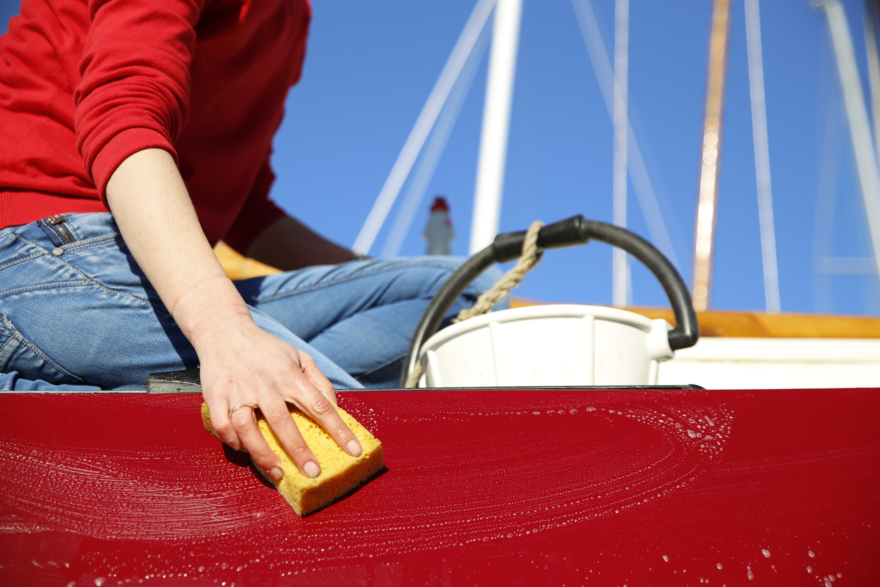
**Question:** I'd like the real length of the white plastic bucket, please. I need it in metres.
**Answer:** 0.284m

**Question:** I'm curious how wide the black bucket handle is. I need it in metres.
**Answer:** 0.298m

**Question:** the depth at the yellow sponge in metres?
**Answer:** 0.652m

